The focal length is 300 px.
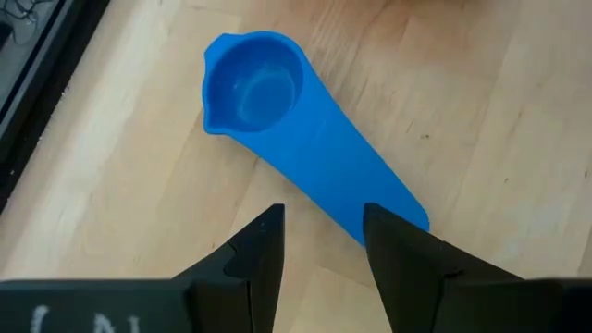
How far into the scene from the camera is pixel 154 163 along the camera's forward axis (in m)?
0.171

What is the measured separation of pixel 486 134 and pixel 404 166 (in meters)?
0.037

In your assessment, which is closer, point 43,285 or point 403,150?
point 43,285

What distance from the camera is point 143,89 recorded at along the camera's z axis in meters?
0.185

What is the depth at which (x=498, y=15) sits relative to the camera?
13.8 centimetres

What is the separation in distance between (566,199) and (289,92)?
12.4cm

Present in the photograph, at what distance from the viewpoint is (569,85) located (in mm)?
124

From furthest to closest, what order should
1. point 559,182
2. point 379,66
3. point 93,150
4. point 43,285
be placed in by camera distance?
point 93,150
point 379,66
point 559,182
point 43,285

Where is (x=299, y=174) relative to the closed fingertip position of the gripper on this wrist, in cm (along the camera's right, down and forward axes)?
(-1.0, -1.7, 2.0)

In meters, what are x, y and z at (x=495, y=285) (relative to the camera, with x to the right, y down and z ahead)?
(0.030, 0.018, 0.045)

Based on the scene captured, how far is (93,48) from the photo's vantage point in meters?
0.205

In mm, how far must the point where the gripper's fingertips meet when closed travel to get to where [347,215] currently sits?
20

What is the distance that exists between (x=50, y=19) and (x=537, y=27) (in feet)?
0.920

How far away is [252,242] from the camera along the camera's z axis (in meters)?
0.074

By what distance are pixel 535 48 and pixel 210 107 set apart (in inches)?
5.90

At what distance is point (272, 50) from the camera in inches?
5.84

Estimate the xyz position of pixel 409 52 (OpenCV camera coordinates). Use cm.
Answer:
(5.4, -5.7, 14.6)

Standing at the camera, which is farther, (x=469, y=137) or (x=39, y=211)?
(x=39, y=211)

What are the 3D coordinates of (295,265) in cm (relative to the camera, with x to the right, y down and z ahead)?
(-0.1, 4.5, 13.8)

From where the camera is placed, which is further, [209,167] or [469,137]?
[209,167]

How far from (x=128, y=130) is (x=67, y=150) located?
0.047 m

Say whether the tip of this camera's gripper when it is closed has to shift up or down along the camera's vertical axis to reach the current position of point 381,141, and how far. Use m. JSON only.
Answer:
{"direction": "up", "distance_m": 0.032}

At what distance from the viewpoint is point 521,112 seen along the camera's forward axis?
0.127 meters

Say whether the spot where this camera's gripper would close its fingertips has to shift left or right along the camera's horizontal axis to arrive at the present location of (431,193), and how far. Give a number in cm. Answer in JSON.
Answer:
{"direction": "right", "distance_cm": 4.8}

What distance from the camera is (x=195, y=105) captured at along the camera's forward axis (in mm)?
172

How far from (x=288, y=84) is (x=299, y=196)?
5.6cm

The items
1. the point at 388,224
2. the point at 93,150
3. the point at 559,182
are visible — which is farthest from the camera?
the point at 93,150
